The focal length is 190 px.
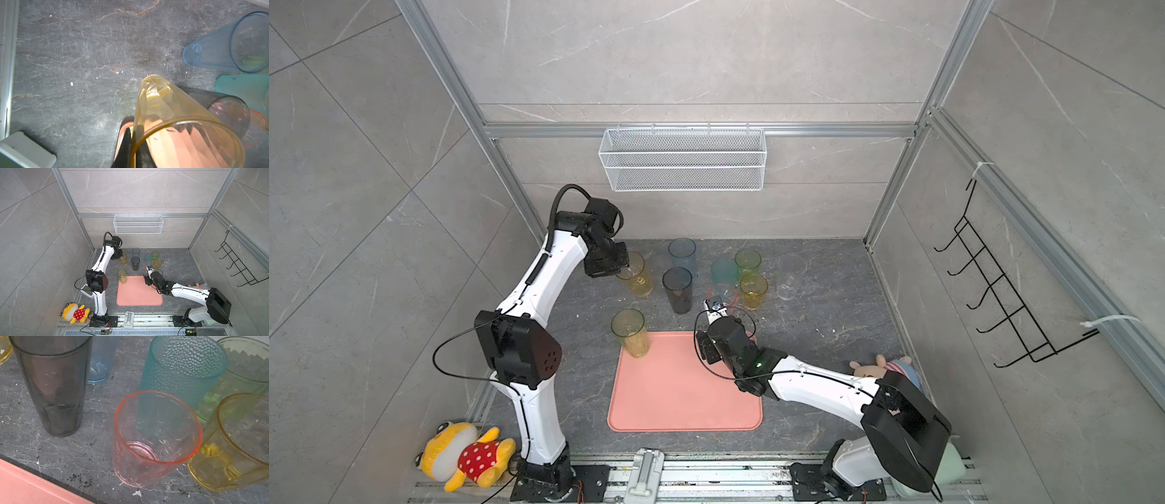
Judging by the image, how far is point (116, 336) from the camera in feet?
0.98

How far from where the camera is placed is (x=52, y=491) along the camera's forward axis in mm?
218

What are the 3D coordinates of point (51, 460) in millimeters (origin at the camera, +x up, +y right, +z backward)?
(-52, -114, -247)

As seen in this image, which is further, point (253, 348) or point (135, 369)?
point (135, 369)

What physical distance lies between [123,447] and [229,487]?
147mm

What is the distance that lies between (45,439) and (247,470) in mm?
237

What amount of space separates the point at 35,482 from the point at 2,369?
9.25 inches

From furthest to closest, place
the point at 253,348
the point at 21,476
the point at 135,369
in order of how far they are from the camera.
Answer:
the point at 135,369 > the point at 253,348 > the point at 21,476

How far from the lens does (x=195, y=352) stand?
27.7 cm

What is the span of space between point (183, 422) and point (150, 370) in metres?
0.07

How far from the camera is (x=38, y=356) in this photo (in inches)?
6.18

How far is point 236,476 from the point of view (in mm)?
233

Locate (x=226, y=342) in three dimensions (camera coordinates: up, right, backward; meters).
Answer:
(0.094, 0.113, -0.318)

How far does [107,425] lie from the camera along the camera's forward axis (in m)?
0.30

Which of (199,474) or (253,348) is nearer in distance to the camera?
(199,474)

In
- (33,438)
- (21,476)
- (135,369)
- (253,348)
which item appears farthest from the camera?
(135,369)

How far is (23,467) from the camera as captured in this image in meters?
0.23

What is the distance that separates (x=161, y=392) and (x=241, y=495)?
0.551 ft

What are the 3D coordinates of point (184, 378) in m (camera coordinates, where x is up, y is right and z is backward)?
(0.037, 0.044, -0.219)

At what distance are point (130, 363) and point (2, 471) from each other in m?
0.29

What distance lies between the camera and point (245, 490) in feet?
0.97

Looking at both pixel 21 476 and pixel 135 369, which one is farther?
pixel 135 369

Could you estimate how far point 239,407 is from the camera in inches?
10.30
